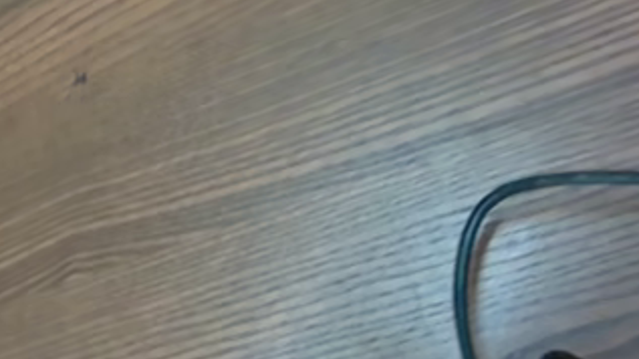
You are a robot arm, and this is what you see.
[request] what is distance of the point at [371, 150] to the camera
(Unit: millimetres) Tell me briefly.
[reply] About 296 mm from the camera.
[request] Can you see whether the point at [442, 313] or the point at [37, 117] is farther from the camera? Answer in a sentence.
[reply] The point at [37, 117] is the more distant one.
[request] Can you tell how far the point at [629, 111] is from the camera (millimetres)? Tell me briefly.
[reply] Close to 274 mm.
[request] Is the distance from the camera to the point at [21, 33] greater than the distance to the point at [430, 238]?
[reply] yep
